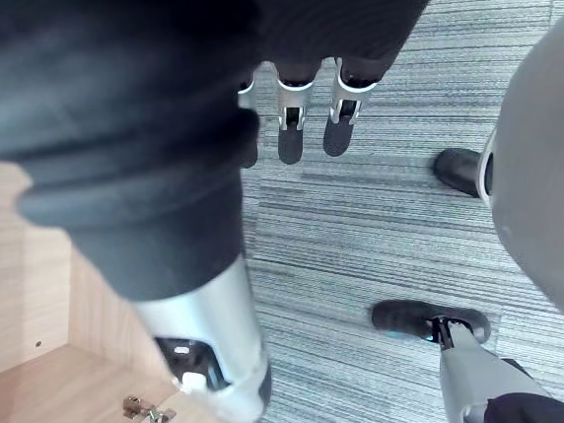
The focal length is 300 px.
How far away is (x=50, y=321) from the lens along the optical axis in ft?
2.225

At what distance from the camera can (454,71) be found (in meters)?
0.532

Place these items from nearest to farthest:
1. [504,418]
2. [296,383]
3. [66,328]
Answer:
[504,418]
[296,383]
[66,328]

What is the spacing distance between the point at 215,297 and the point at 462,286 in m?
0.587

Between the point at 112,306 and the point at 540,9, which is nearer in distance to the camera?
the point at 540,9

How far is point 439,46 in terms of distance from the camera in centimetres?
53.6

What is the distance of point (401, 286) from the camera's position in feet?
1.875

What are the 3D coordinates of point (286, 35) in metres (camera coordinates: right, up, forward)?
(0.001, 0.037, 0.064)

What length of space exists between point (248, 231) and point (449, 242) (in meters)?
0.383

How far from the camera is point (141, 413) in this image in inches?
21.44

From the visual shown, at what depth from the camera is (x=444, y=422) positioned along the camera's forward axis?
0.558 metres

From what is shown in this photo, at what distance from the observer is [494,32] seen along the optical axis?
20.21 inches

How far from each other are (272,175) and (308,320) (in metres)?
0.315

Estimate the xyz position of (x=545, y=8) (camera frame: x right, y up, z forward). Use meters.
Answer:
(0.414, 0.320, 0.492)

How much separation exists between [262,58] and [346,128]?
0.131 meters

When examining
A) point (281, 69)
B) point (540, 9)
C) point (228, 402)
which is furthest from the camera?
point (540, 9)

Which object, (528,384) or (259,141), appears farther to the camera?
(259,141)

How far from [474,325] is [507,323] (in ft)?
0.161

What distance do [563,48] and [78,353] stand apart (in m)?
0.922

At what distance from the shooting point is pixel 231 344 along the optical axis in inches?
3.14

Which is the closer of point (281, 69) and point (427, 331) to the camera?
point (281, 69)

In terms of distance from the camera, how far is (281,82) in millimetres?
146

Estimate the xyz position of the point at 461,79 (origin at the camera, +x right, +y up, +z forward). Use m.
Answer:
(0.301, 0.222, 0.529)
